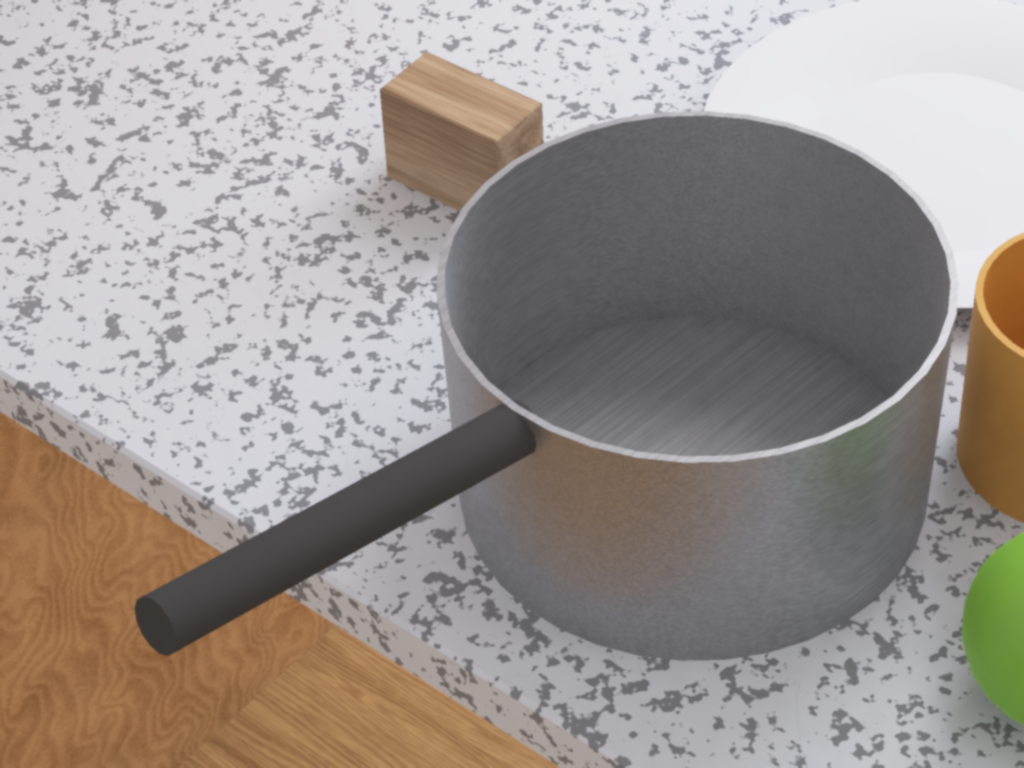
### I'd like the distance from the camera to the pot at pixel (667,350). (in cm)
113.2

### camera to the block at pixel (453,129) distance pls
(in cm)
117.3

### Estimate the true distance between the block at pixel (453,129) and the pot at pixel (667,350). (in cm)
14.3

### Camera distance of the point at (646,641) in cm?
100.9

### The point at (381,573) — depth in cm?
105.1

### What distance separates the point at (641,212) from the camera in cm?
110.3

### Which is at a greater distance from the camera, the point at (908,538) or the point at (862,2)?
point at (862,2)

